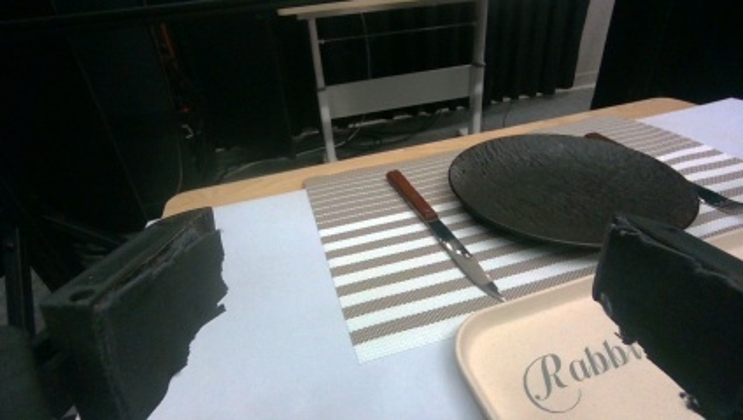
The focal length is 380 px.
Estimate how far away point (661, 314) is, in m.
0.068
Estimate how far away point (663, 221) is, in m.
0.300
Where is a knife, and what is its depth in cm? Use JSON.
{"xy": [444, 231], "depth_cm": 33.2}
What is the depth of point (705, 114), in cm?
51.3
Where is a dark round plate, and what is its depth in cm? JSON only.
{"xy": [568, 182], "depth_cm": 37.5}
